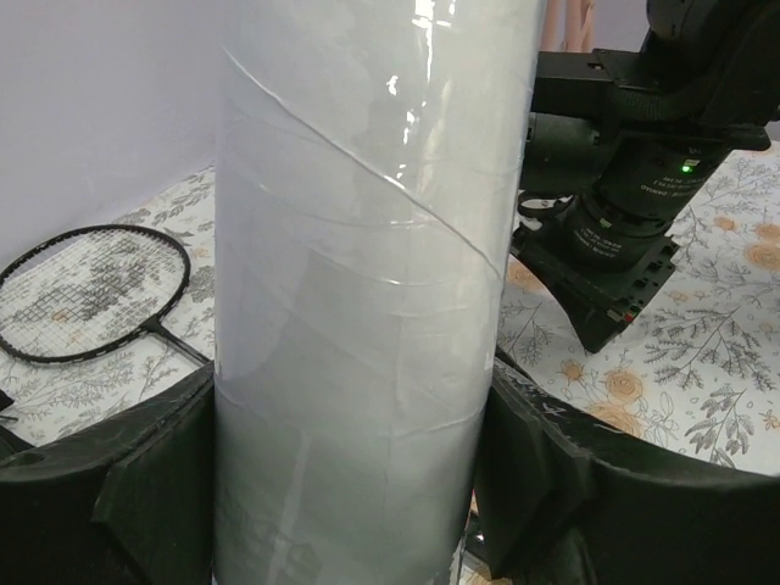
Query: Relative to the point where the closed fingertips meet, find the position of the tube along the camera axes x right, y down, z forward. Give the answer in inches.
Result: (0.2, -2.0, -2.9)
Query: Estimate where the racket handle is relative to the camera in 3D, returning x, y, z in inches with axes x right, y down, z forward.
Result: (-8.0, 1.0, 19.7)
